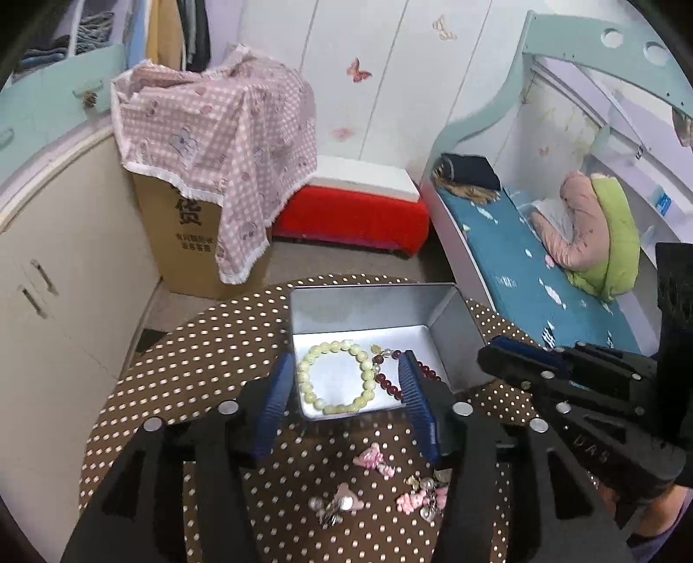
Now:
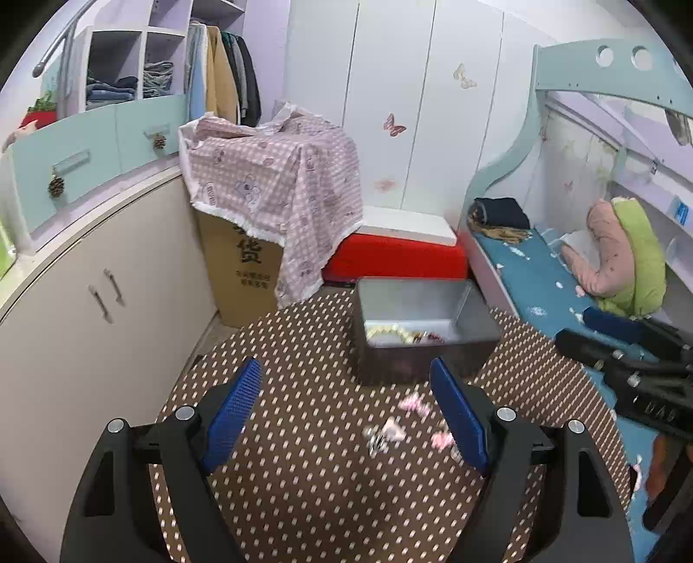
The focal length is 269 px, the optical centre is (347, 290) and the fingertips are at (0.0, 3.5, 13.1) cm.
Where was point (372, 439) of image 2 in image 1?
[321, 510]
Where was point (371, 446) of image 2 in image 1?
[321, 517]
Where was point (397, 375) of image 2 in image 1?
[351, 421]
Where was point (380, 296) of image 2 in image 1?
[326, 305]
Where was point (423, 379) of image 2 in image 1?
[385, 422]
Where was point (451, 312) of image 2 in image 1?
[424, 317]
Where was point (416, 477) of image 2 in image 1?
[378, 547]
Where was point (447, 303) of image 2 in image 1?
[419, 308]
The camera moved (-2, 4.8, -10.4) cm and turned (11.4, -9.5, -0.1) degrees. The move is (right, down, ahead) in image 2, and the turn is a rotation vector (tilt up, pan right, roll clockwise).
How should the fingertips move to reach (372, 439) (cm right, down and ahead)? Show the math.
Same point in image 1: (321, 510)
Lens distortion: too large to triangulate
Estimated depth: about 21.6 cm
Right of the camera: about 2.3 cm
Down from the camera: about 13.5 cm
From the fingertips = (right, down, depth) - fingertips = (2.3, 13.5, 21.6) - (0.0, 3.5, 13.1) = (2.3, 10.0, 8.5) cm
Between the fingers? no
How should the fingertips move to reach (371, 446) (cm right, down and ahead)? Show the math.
Same point in image 1: (321, 517)
Lens distortion: too large to triangulate
Estimated depth: about 21.0 cm
Right of the camera: about 2.1 cm
Down from the camera: about 14.0 cm
From the fingertips = (right, down, depth) - fingertips = (2.1, 14.0, 21.0) - (0.0, 3.5, 13.1) = (2.1, 10.5, 7.9) cm
Between the fingers? no
